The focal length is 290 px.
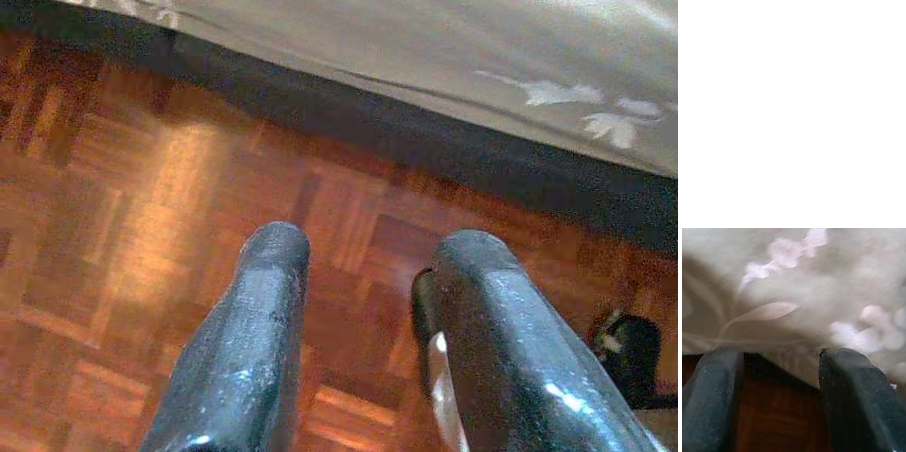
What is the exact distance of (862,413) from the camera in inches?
2.57

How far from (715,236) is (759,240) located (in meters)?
0.021

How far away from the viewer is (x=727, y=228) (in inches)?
5.45

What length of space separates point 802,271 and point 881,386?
8.7 centimetres

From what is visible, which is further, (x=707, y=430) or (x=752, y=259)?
(x=752, y=259)

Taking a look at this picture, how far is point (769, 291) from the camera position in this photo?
0.142 meters

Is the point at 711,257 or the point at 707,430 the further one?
the point at 711,257

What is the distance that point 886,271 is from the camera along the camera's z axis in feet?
0.489

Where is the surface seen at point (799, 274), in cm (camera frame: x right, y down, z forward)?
(0.2, -3.2, 14.4)

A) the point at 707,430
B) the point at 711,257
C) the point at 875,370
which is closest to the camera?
the point at 707,430

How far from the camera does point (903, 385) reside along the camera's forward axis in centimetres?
16.0

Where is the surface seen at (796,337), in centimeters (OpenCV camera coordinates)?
(0.1, -0.1, 15.0)

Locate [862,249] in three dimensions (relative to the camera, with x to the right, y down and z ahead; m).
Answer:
(0.034, -0.046, 0.148)

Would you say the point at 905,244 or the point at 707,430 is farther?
the point at 905,244

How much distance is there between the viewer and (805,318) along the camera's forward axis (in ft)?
0.472

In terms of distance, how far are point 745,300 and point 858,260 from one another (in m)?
0.060

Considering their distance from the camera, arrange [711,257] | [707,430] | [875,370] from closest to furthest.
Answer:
1. [707,430]
2. [875,370]
3. [711,257]

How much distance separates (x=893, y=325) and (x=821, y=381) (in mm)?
55

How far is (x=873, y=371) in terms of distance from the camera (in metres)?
0.078

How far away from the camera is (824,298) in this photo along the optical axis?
0.145 m

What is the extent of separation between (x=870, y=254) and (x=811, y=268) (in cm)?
3.1

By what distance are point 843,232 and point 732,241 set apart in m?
0.056

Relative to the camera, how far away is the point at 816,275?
144 mm
